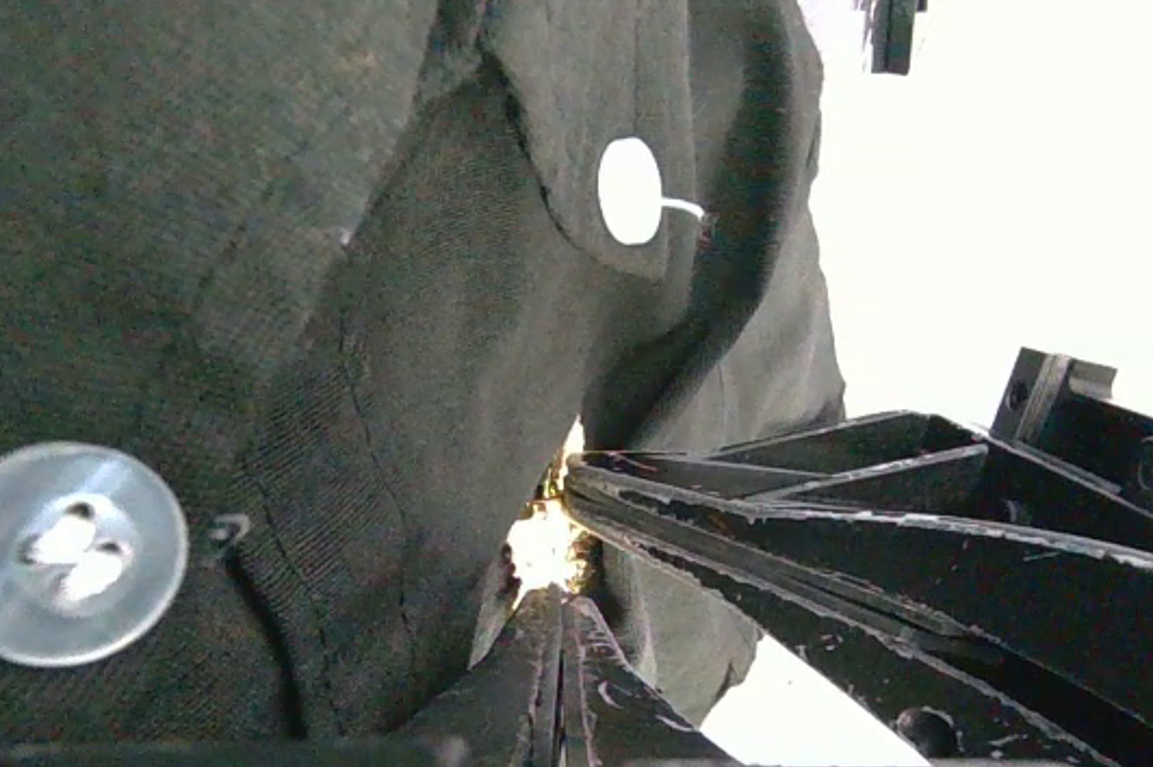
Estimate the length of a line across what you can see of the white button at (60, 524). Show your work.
True span ≈ 1.2 cm
Opposite edges: (60, 443), (60, 666)
Apparent span = 666 - 443 = 223 px
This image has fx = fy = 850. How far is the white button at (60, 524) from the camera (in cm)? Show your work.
Distance = focal length * true span / apparent span = 850 * 1.2 / 223 = 4.6 cm
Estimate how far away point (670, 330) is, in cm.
17.1
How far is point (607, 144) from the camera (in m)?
0.093
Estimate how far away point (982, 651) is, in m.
0.129
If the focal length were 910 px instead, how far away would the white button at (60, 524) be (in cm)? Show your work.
Distance = focal length * true span / apparent span = 910 * 1.2 / 223 = 4.9 cm
